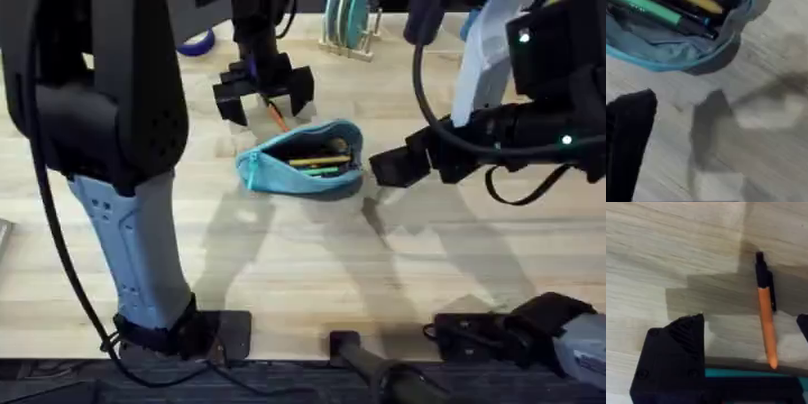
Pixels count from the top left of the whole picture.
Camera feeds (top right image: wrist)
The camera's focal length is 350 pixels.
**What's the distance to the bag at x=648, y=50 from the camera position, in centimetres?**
Depth: 27.7 cm.

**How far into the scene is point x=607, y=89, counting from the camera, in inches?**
I'd estimate 14.3 in.

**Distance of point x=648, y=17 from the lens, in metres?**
0.314 m, roughly.

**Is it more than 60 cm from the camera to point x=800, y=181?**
no

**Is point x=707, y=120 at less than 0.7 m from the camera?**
yes

